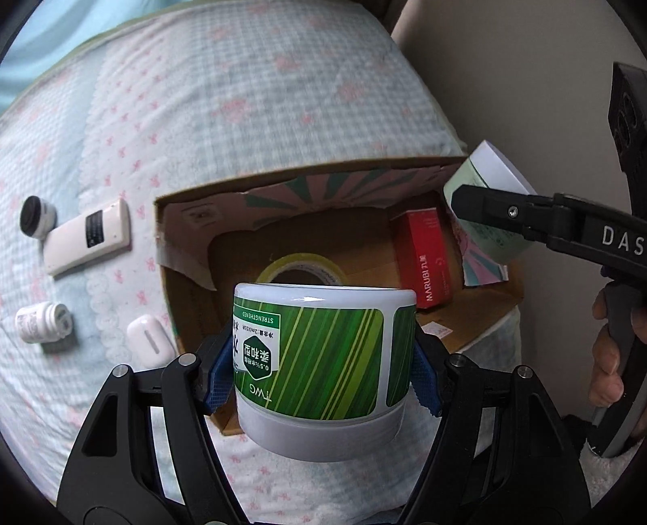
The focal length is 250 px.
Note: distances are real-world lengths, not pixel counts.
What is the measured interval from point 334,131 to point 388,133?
0.078 metres

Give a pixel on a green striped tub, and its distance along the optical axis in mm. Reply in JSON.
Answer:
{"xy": [320, 364], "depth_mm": 62}

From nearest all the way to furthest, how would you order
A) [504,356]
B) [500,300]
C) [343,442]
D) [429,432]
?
1. [343,442]
2. [500,300]
3. [429,432]
4. [504,356]

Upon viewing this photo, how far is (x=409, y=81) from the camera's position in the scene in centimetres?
34.5

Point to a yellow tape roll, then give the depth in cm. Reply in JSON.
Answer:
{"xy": [301, 267], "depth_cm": 22.6}

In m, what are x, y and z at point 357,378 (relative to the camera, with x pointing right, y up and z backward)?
(0.010, -0.037, -0.063)

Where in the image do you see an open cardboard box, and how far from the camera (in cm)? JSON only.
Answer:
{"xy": [186, 291], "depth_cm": 16.0}

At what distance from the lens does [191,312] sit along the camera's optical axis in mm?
158

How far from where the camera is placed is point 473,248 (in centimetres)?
26.4

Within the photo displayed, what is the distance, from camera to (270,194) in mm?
183

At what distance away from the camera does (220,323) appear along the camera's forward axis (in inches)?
8.28

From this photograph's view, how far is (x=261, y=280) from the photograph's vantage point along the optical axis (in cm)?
20.1

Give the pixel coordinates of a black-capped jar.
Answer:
(37, 216)

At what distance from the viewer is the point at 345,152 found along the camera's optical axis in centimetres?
28.8

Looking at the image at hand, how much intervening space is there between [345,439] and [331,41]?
1.621 ft

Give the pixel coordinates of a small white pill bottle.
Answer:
(43, 323)

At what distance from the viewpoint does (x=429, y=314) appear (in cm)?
24.5

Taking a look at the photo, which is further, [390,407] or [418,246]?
[418,246]

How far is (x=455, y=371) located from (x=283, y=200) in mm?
174

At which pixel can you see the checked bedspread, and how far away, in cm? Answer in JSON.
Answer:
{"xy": [243, 101], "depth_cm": 26.7}

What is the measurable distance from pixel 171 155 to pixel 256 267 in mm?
169

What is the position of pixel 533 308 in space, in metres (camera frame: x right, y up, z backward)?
(0.495, -0.144, -0.420)

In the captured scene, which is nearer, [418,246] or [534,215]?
[534,215]
